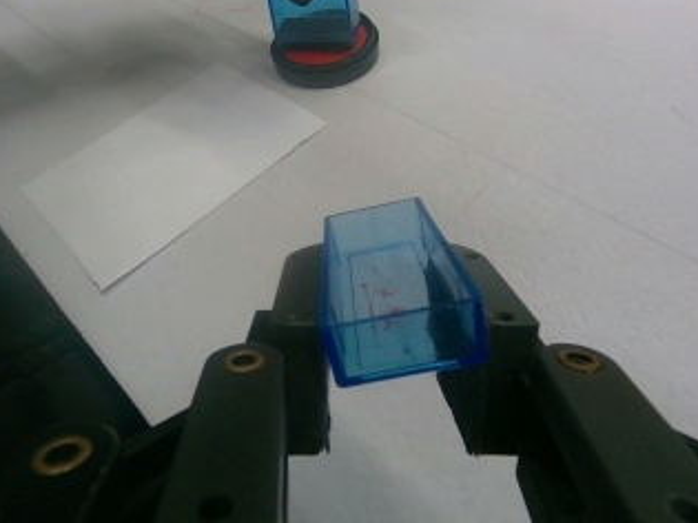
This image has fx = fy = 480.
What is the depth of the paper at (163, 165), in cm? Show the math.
Actual size ≈ 14.7 cm
Edge pixels: (63, 239), (270, 89)
Size in the image = √((270 - 63)² + (239 - 89)²) = 256 px
Depth = focal length · actual size / size in the image = 480 · 14.7 / 256 = 27.6 cm
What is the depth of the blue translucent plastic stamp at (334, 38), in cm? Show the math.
Actual size ≈ 6.2 cm
Edge pixels: (275, 38), (377, 38)
Size in the image = 377 - 275 = 102 px
Depth = focal length · actual size / size in the image = 480 · 6.2 / 102 = 29.2 cm
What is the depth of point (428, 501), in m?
0.16
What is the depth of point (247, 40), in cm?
33.6
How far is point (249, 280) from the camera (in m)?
0.22
